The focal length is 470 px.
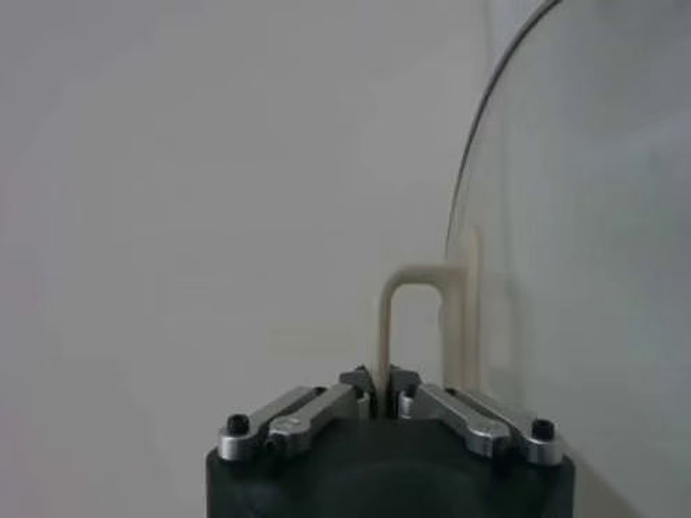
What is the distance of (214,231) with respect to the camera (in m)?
0.524

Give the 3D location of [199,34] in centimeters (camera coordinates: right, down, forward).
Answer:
(-16.2, -24.8, 52.0)

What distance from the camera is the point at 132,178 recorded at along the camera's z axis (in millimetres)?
533

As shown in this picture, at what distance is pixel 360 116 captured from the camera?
1.646 ft

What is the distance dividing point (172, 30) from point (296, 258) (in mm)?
289

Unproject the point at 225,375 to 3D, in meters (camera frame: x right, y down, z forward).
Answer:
(-0.135, 0.131, 0.527)

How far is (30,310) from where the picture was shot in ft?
1.804

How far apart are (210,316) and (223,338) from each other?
0.029 m

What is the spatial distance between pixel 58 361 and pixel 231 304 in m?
0.221

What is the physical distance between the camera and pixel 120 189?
0.535m

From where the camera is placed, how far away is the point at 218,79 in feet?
1.703

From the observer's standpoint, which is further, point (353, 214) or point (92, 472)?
point (92, 472)

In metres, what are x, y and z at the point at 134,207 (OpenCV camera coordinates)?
(-0.240, -0.058, 0.534)

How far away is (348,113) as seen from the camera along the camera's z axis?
0.504 m

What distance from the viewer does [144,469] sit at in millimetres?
540

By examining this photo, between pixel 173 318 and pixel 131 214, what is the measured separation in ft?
0.420

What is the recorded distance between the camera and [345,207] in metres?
0.506

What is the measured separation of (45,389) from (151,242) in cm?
21.8

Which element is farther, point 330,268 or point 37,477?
point 37,477

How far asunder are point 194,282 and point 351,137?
0.238 metres
